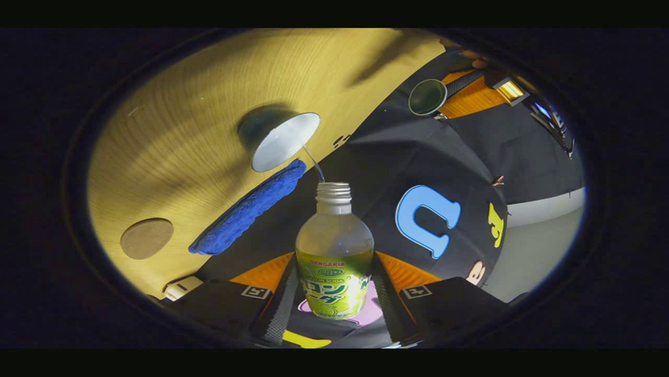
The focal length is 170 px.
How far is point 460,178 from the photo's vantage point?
634mm

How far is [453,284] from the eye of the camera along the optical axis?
65 millimetres

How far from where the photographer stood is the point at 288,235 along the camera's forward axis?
0.506 m

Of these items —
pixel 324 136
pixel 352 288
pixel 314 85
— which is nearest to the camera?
pixel 352 288

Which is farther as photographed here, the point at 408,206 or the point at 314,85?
the point at 408,206

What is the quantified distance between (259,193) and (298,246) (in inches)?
8.59

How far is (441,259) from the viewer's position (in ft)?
1.592

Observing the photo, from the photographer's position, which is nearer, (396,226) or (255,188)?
(255,188)

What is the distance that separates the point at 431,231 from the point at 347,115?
51.9 cm

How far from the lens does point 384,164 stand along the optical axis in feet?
2.096

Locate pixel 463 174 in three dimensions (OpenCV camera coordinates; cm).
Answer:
(63.1, -10.4, 64.3)

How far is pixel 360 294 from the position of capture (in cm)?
12.1

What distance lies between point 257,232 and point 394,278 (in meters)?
0.518

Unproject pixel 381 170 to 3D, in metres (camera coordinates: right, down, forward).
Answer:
(0.178, -0.098, 0.626)

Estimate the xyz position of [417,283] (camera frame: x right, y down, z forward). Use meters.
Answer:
(0.051, 0.063, 0.080)

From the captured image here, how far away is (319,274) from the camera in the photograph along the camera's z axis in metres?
0.111

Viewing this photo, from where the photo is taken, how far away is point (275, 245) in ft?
1.582

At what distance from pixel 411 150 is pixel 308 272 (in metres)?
0.729

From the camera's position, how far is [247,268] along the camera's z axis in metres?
0.434

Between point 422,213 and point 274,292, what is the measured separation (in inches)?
23.22

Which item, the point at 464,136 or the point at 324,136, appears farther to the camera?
the point at 464,136

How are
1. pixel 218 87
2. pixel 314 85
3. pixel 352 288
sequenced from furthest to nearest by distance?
pixel 314 85, pixel 352 288, pixel 218 87

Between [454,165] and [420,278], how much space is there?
812 millimetres
